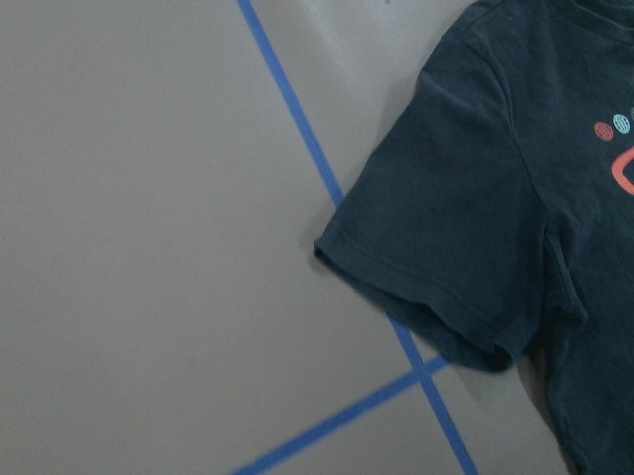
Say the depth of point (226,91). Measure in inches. 14.2 inches
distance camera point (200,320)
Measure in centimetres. 32.1 centimetres
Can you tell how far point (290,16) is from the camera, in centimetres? 38.4 centimetres
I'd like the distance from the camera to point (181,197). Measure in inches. 13.3 inches
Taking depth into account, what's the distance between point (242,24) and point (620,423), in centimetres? 43.4 centimetres
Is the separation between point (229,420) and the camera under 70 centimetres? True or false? true
